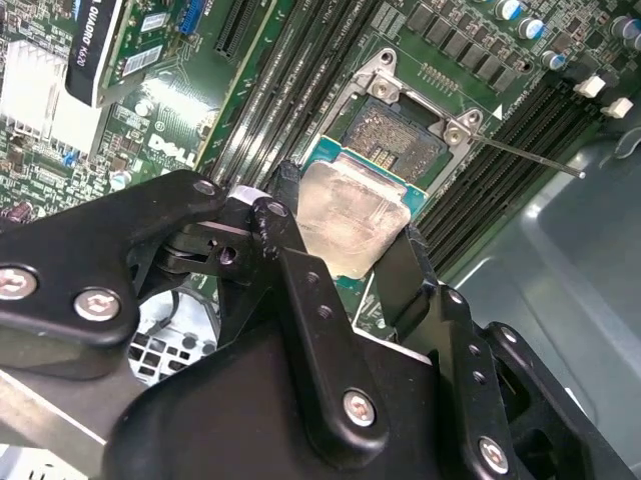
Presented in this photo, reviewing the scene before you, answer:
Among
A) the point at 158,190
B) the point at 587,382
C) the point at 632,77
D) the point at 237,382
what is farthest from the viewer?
the point at 632,77

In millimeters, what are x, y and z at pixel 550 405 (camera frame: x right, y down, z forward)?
(54, 39, 92)

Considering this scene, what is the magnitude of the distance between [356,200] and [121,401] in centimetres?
9.9

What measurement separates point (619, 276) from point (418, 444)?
0.506ft

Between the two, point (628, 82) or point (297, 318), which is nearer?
point (297, 318)

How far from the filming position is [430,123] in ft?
0.671

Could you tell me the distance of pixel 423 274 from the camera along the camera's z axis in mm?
128

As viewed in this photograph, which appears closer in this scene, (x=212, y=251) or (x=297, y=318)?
(x=297, y=318)

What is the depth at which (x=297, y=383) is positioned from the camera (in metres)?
0.067

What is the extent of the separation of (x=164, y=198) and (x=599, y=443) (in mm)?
112

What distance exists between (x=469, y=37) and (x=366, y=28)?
0.159 feet

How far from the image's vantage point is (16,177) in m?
0.223

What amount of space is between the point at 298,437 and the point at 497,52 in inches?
7.67

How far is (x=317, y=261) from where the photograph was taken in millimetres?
94

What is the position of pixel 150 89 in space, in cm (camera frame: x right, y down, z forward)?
(-8.4, -7.4, 19.7)

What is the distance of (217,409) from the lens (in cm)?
5.8

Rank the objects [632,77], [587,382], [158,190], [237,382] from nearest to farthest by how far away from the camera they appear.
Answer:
1. [237,382]
2. [158,190]
3. [587,382]
4. [632,77]

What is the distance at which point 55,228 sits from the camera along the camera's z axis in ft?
0.227

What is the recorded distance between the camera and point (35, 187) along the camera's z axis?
0.226m

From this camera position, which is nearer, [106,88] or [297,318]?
[297,318]

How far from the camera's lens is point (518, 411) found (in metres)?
0.098

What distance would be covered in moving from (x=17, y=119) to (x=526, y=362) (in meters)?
0.243

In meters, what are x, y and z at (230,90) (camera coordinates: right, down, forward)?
(-0.037, -0.062, 0.166)
